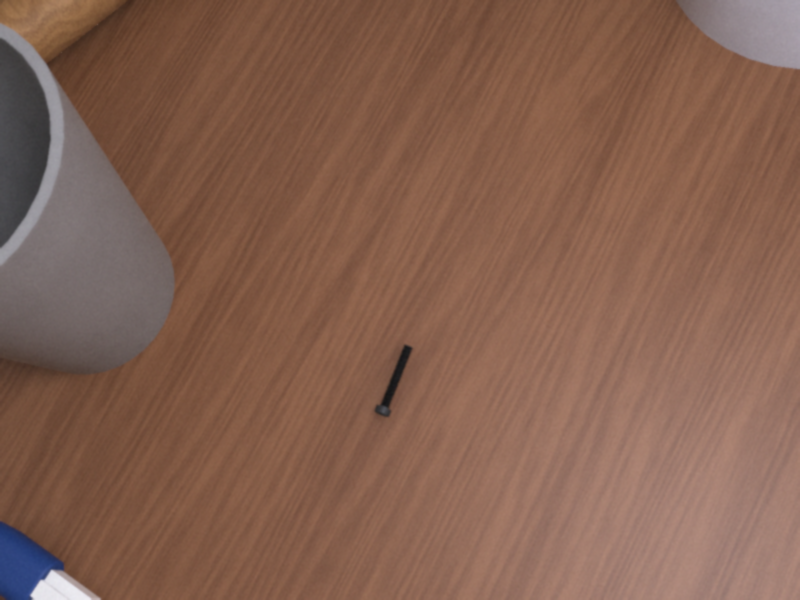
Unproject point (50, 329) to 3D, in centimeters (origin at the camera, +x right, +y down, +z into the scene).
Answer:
(-8.8, 0.7, 25.2)

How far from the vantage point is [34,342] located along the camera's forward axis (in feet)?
0.84

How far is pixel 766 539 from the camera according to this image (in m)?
0.27

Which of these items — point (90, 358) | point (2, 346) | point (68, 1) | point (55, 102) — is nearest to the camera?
point (55, 102)

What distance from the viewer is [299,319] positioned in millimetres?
303

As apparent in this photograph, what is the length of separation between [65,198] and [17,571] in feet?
0.39

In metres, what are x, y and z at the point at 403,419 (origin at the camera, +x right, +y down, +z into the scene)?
(0.001, 0.035, 0.290)

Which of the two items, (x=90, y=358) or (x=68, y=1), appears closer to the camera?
(x=90, y=358)

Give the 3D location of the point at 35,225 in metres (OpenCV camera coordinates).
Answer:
(-0.078, -0.016, 0.213)

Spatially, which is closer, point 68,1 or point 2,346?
point 2,346

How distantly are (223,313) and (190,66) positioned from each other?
0.09m

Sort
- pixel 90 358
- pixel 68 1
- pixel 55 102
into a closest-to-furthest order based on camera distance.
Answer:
pixel 55 102, pixel 90 358, pixel 68 1

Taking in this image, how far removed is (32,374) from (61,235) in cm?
10.1

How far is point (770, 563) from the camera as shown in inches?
10.40

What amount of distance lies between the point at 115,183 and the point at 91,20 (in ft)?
0.33

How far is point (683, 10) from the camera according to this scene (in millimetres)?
315

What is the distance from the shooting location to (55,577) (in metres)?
0.28

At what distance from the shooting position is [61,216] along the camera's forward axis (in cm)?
22.2

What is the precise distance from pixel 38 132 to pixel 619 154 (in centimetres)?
16.9

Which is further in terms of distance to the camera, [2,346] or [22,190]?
[22,190]

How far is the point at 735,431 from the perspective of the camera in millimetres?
275

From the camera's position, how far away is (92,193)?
0.24 meters

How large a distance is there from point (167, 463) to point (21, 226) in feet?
0.35
